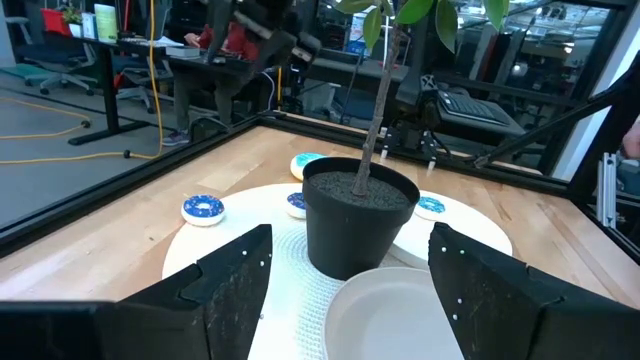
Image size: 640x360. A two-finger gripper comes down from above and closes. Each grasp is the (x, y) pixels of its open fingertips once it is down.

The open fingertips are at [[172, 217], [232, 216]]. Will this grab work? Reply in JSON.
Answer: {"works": true}

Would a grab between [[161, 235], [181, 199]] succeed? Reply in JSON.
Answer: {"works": false, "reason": "misses"}

